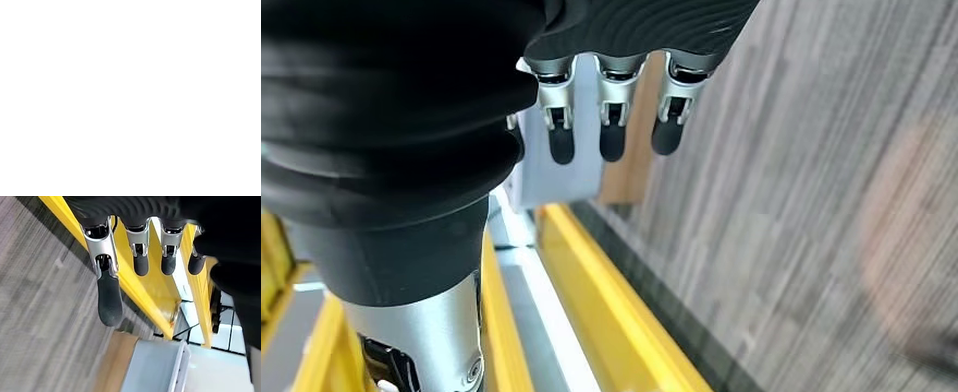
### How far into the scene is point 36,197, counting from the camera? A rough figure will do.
60 cm.

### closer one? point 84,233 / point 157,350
Point 84,233.

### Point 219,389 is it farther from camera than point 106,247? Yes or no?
Yes.

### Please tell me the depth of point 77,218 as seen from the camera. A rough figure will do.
10 cm.

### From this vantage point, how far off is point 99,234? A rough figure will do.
11 cm.

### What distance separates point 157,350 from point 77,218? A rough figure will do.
85 cm.

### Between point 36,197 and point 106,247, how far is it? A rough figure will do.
60 cm.

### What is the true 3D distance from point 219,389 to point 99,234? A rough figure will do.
213 cm.

